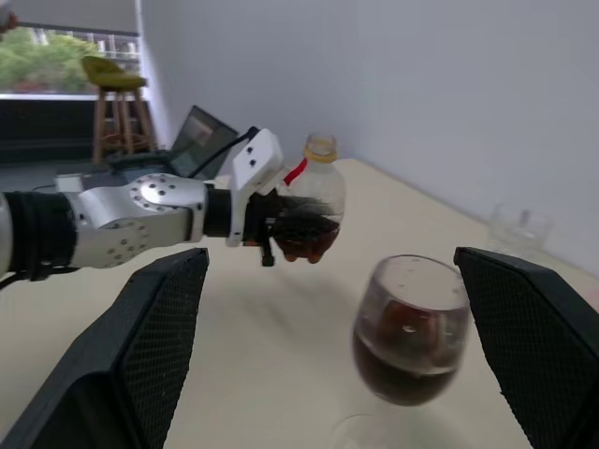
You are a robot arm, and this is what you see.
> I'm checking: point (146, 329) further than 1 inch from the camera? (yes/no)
Yes
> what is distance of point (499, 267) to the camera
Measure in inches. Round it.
3
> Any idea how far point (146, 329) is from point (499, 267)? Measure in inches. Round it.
3
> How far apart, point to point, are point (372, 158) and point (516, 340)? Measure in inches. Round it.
33
